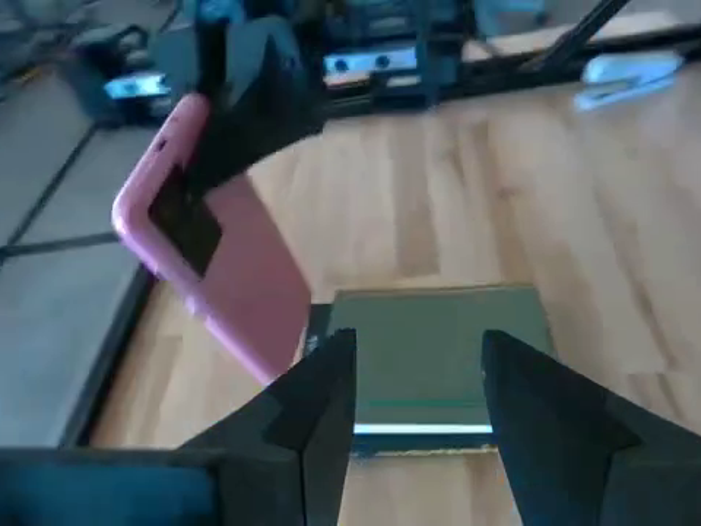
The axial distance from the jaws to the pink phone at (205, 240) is 9 centimetres.
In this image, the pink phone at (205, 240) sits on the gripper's left.
